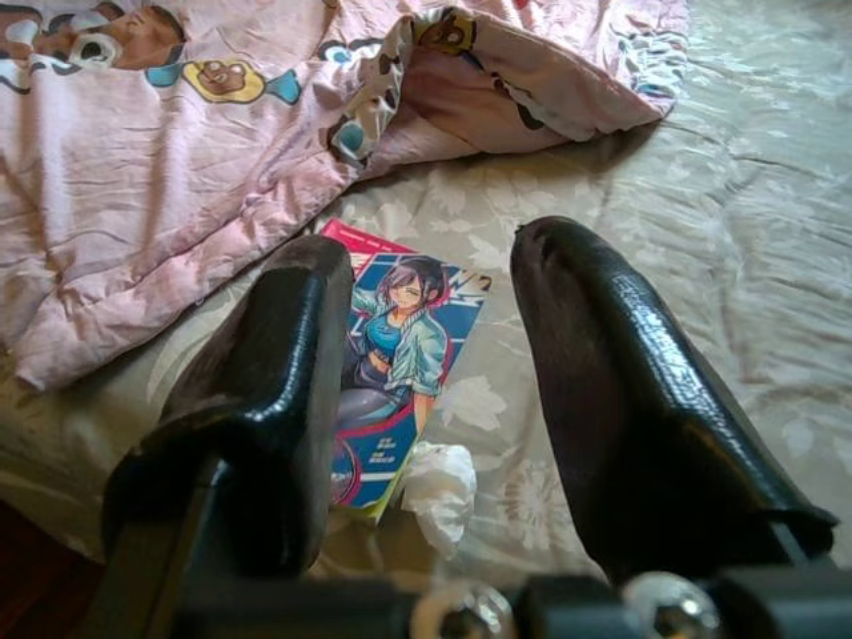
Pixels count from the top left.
1. Width across the small crumpled tissue near (439, 493), please.
The real-world width of the small crumpled tissue near (439, 493) is close to 44mm.
